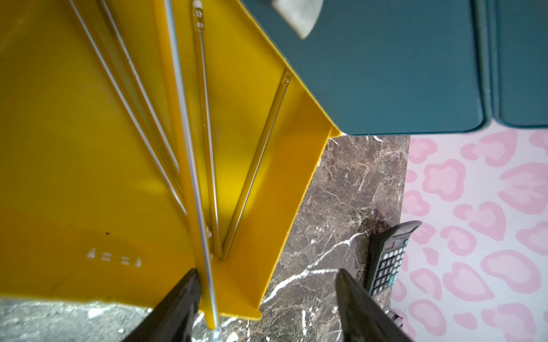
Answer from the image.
In the pointing direction, the distance still to close between the jaws and the black calculator is 0.187 m.
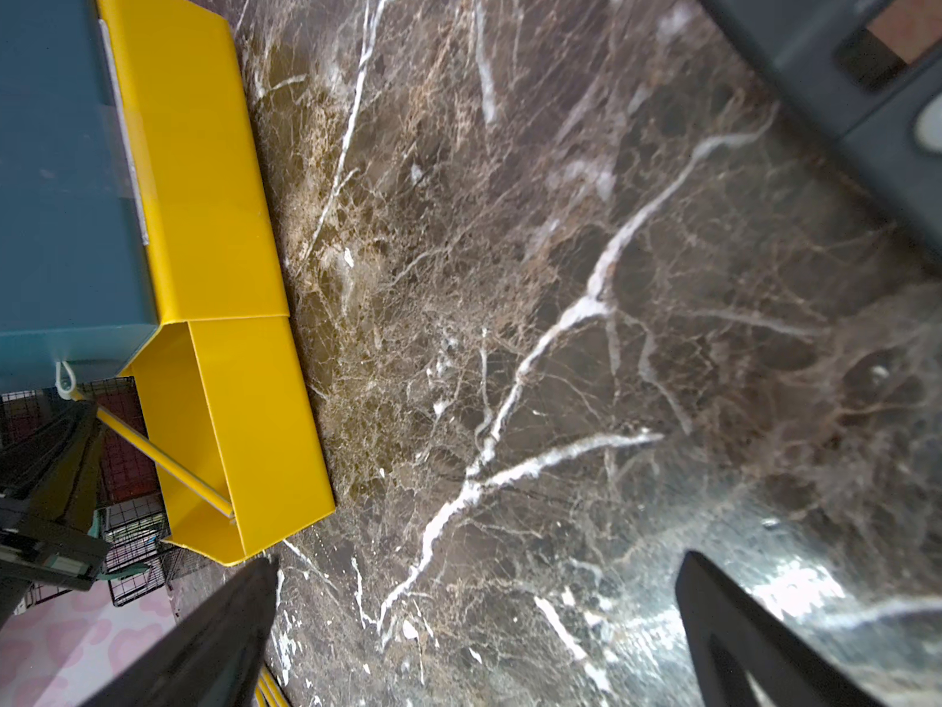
In the pointing direction, the distance still to close between the jaws and the yellow lowest drawer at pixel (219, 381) is 0.139 m.
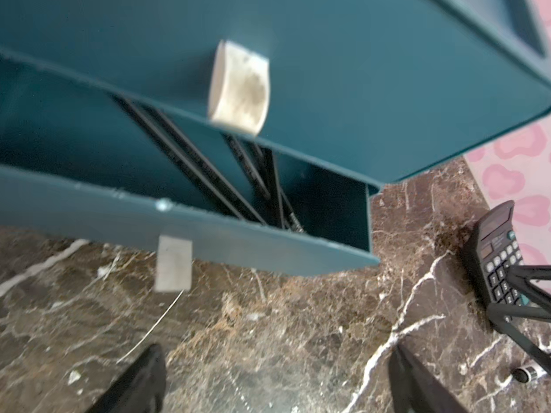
In the pointing direction, the distance still to close between the jaws and the black calculator is 0.261 m.
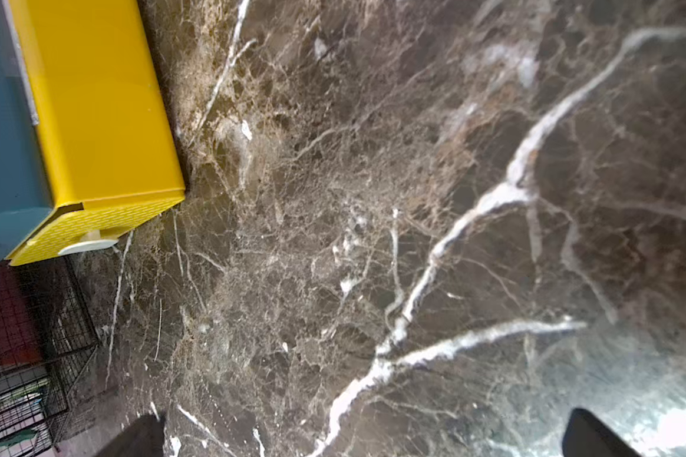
In the pointing direction, the distance still to close between the jaws and the yellow lowest drawer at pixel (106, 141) is 0.170 m.
